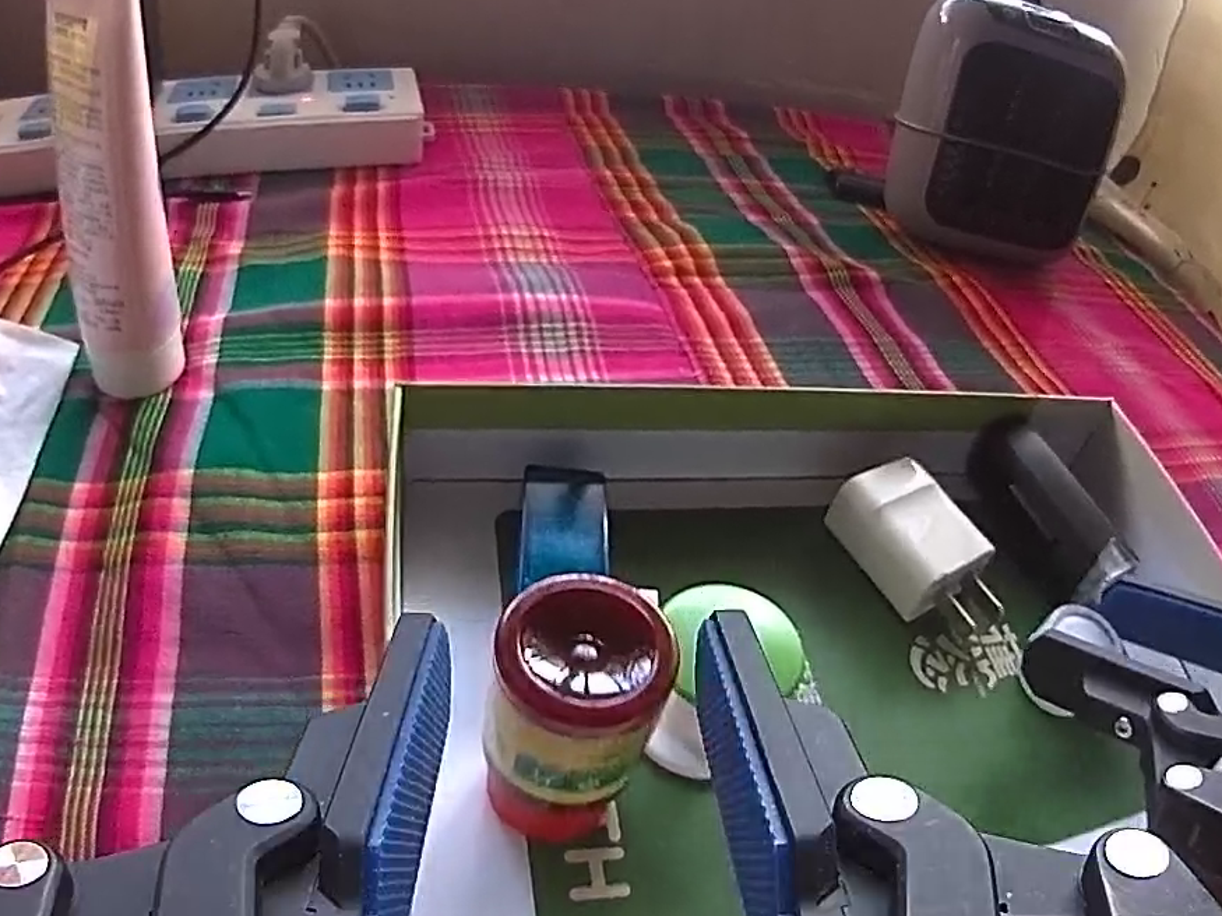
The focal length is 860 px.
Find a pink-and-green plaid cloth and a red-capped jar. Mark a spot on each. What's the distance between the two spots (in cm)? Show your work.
Pink-and-green plaid cloth: pixel (549, 256), depth ≈ 34.8 cm
Red-capped jar: pixel (580, 647), depth ≈ 13.6 cm
Offset in the image plane ≈ 10.3 cm
Depth offset = 34.8 − 13.6 = 21.2 cm
Distance = √(offset in the image plane² + depth offset²) = √(10.3² + 21.2²) = 23.6 cm
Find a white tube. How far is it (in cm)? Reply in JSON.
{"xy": [98, 80], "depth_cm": 18.7}
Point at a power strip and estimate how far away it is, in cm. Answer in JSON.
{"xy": [355, 117], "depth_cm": 37.9}
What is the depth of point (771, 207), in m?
0.417
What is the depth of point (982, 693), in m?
0.206
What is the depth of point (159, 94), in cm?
38.5
